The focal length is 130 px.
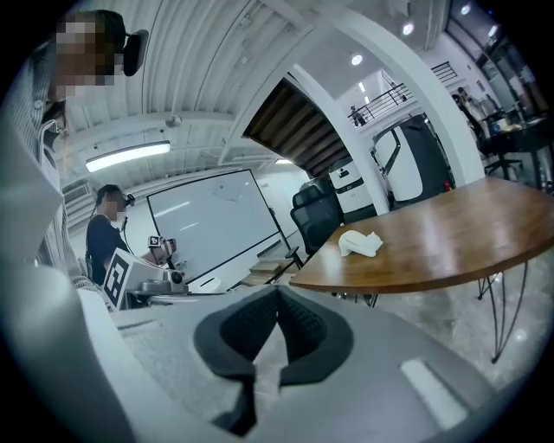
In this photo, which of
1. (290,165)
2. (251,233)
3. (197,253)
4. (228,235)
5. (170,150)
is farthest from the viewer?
(290,165)

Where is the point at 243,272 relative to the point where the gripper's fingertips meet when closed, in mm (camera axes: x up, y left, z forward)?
(-1107, 751, 2679)

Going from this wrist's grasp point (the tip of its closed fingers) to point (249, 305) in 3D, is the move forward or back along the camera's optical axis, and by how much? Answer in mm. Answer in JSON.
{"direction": "back", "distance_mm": 30}

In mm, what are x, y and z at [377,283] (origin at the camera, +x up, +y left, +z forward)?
(-163, -262, 271)

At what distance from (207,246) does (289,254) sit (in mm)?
767

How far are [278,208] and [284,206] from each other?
0.830 ft

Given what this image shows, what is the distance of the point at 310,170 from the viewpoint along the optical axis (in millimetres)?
3209

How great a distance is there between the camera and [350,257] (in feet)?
1.51

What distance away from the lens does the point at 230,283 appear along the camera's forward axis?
8.328 feet

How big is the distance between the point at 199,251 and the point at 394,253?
125.8 centimetres

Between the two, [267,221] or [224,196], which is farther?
[267,221]

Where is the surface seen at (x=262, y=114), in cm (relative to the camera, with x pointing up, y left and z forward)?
(184.6, 25.2, 189.0)

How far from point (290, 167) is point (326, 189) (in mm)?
2787

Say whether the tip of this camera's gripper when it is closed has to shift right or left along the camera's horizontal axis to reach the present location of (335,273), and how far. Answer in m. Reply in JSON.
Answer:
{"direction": "right", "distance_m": 0.211}

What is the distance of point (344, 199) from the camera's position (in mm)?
1990

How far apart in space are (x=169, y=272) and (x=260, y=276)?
2.49 meters

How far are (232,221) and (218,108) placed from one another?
184.0cm

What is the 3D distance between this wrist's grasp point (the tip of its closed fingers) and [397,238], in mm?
535

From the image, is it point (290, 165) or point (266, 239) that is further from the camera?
point (290, 165)

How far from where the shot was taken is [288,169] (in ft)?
15.47

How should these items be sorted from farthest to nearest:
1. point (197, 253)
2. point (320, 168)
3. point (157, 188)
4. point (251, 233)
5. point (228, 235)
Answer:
point (320, 168), point (157, 188), point (251, 233), point (228, 235), point (197, 253)

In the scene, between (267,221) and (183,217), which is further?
(267,221)

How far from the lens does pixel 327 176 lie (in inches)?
125.23

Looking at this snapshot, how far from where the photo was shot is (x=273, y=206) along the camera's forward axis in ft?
12.55

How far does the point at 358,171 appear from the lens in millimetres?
1725

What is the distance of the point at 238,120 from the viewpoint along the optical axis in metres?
1.72

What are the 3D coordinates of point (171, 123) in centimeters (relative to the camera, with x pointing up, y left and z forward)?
(112.7, 121.5, 104.3)
